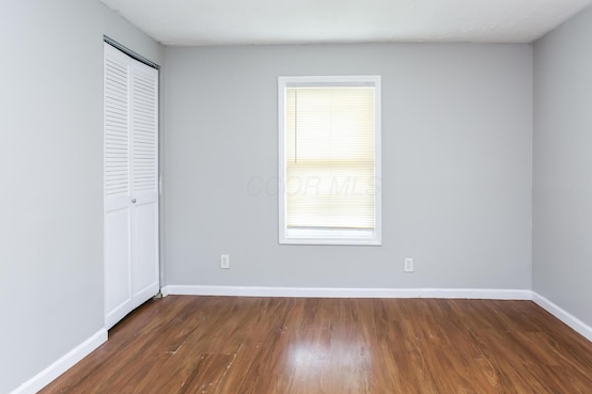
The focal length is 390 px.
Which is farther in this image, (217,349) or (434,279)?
(434,279)

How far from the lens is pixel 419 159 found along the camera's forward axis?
369 cm

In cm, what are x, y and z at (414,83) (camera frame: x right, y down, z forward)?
(114, -109, 365)

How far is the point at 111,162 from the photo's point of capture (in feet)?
10.1

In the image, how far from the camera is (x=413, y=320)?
3215 mm

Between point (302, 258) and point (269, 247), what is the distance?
13.7 inches

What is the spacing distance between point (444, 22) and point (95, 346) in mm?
3623

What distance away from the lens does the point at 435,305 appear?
354cm

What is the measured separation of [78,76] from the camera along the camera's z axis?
263 cm

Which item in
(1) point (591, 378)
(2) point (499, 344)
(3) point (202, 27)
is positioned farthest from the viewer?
(3) point (202, 27)

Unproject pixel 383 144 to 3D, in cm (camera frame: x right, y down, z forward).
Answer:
(84, -51, 371)

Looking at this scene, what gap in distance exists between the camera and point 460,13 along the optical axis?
289cm

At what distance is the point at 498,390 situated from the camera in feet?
7.22

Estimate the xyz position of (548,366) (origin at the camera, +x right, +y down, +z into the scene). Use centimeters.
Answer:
(161, 108, 244)

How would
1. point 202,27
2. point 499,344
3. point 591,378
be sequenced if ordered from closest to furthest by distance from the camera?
point 591,378
point 499,344
point 202,27

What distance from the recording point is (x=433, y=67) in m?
3.63

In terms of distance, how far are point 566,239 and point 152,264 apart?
12.0ft

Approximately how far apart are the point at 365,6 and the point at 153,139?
7.42 ft

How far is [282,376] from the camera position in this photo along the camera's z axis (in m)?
2.41

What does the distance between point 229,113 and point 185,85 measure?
1.71ft

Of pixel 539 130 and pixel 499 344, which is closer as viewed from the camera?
pixel 499 344

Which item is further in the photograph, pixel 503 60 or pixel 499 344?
pixel 503 60

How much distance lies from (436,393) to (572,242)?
5.90 ft
